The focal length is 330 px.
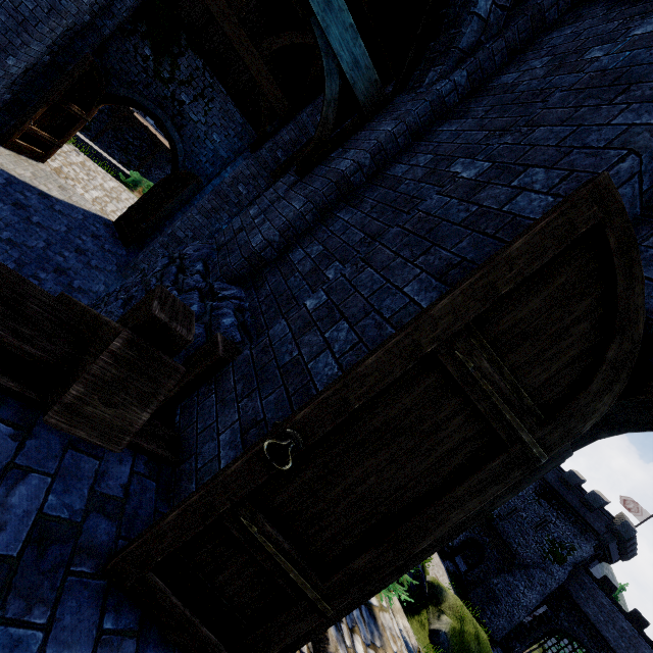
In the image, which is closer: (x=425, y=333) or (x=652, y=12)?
(x=425, y=333)

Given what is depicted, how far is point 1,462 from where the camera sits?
1.42 metres

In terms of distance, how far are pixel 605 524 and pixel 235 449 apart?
1774 inches

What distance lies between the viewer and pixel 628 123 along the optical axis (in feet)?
5.85

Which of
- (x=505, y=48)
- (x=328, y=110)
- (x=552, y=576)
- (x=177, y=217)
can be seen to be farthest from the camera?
(x=552, y=576)

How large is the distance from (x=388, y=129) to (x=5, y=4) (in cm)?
867

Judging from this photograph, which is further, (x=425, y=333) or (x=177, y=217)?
(x=177, y=217)

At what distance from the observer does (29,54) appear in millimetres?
7273

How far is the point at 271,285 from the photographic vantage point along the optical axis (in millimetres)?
3834

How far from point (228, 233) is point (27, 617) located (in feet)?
16.3

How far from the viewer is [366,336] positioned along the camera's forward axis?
191cm

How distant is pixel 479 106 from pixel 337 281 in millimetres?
2924

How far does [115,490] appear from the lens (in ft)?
5.81

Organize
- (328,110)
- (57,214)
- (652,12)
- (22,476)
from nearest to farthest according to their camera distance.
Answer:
1. (22,476)
2. (652,12)
3. (328,110)
4. (57,214)

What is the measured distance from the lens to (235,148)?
466 inches

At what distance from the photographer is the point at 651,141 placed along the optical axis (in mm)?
1646

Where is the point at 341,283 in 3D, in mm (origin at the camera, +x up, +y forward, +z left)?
(323, 2434, -110)

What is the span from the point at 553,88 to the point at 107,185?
16344 millimetres

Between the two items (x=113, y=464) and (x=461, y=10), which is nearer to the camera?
(x=113, y=464)

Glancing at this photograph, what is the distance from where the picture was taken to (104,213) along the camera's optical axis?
463 inches

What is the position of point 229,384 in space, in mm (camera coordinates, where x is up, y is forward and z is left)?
(-431, 2443, 729)

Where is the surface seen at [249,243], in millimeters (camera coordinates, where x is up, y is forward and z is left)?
(1110, 4359, 1029)

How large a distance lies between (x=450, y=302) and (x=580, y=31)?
4.26m
